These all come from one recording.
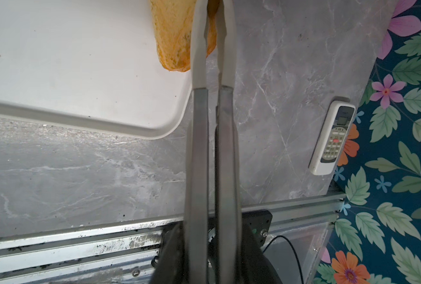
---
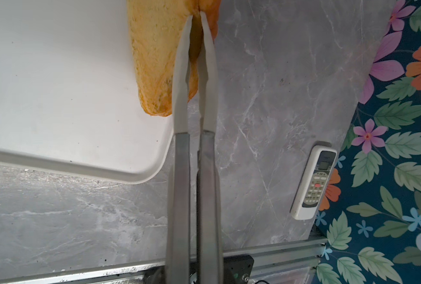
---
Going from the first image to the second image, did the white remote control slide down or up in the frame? Down.
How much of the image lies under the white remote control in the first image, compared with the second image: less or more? More.
